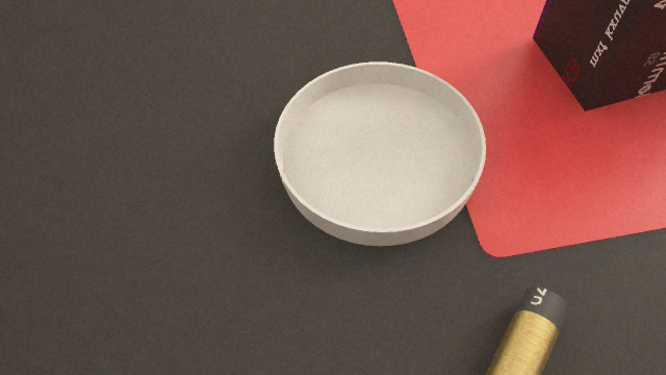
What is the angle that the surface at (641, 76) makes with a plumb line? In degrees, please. 0
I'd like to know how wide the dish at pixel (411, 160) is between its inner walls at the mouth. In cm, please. 11.4
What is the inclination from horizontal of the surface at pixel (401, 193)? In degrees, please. 0
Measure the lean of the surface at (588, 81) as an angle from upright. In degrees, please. 0
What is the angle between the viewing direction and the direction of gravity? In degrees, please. 32
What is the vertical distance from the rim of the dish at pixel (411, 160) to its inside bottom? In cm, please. 1.6
